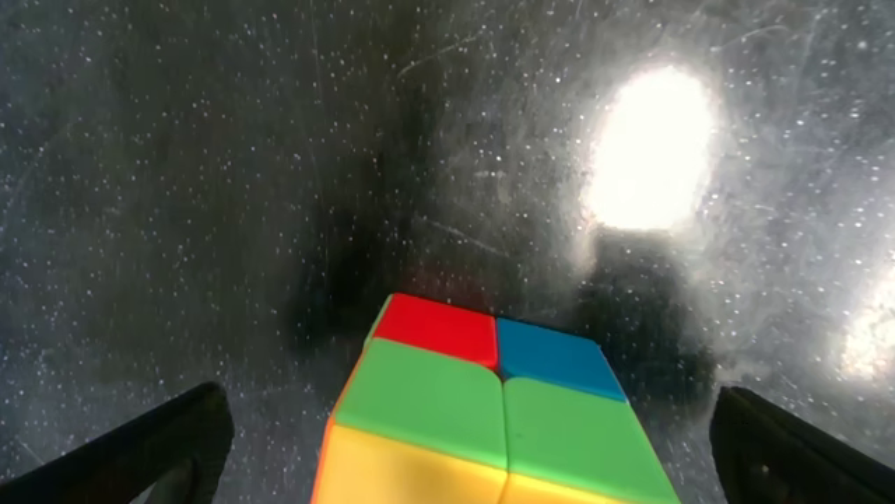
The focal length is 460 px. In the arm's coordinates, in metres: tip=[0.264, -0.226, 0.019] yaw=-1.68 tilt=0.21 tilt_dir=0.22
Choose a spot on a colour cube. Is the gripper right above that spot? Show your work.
Colour cube: pixel (483, 417)
Spot straight below the gripper: (451, 358)
Gap right in the image ≈ 0.008 m
Gap up in the image ≈ 0.014 m (measured parallel to the ground, though from here the point appears below the landing spot)
Image right, in the arm's axes = (cos(yaw), sin(yaw)) = (cos(-1.68), sin(-1.68)) = (-0.109, -0.994)
Image up, in the arm's axes = (-sin(yaw), cos(yaw)) = (0.994, -0.109)
Move = gap right × image right + gap up × image up = 0.008 × (-0.109, -0.994) + 0.014 × (0.994, -0.109) = (0.013, -0.009) m
Goal = tip + move = (0.264, -0.226) + (0.013, -0.009) = (0.277, -0.235) m
Length of the move = √(0.013² + (-0.009)²) = 0.016 m
Lined up (within 0.02 m)? 0.016 < 0.02, so yes
